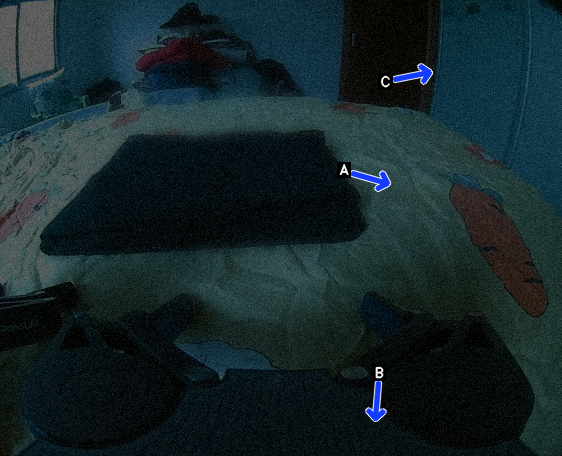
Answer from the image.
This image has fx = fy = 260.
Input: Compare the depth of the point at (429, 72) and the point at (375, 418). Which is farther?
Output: the point at (429, 72)
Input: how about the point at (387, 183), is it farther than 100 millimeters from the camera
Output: yes
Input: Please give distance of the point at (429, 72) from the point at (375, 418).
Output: about 1625 millimeters
